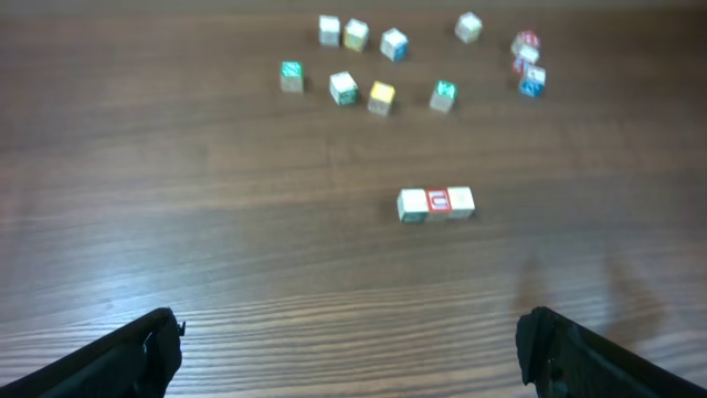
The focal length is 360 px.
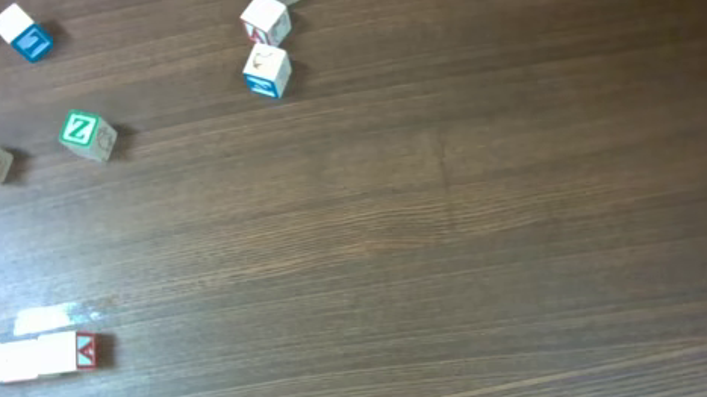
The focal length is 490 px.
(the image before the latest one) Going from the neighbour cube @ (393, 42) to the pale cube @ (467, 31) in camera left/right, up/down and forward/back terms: 137 millimeters to the right, 43 millimeters up and 51 millimeters forward.
